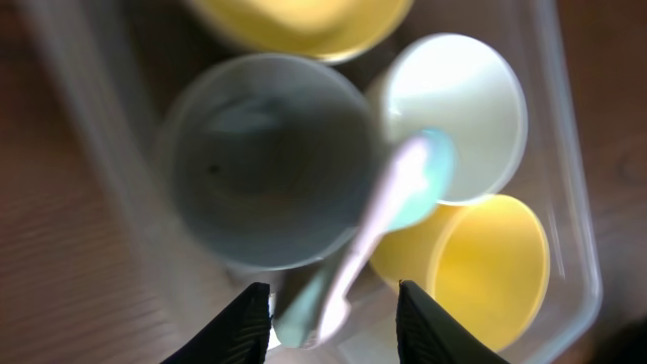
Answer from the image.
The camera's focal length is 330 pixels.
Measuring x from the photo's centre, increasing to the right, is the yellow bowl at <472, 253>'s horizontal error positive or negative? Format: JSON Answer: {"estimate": "positive"}
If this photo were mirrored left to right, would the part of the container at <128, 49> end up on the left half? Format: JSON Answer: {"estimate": "no"}
